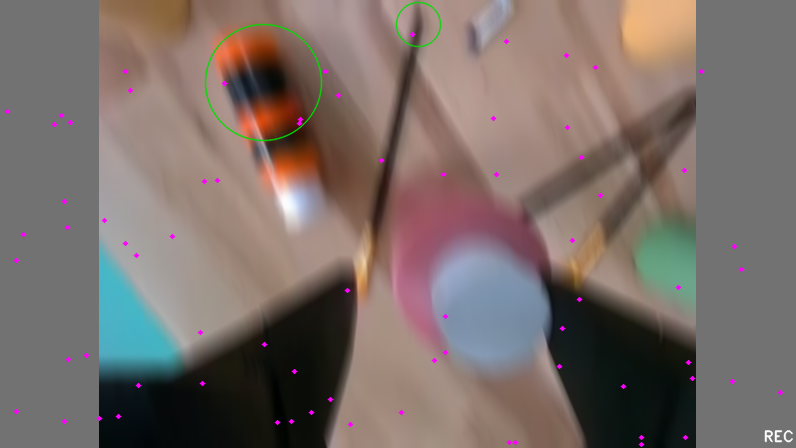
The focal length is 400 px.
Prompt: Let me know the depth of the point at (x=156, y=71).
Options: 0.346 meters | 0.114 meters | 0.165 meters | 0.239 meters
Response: 0.239 meters

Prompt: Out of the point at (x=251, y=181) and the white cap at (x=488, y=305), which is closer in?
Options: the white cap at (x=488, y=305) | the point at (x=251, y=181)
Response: the white cap at (x=488, y=305)

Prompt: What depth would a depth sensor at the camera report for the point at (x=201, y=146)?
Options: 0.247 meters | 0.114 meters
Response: 0.247 meters

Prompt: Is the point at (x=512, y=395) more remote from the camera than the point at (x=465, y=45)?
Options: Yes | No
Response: Yes

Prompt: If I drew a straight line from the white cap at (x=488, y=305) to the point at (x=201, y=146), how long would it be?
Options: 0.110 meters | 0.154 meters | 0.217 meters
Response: 0.217 meters

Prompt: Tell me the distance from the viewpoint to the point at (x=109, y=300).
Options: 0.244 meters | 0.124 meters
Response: 0.244 meters

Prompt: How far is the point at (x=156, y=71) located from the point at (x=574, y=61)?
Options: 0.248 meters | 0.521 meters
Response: 0.248 meters

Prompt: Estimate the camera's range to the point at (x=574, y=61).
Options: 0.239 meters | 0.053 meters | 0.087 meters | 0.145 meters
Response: 0.239 meters

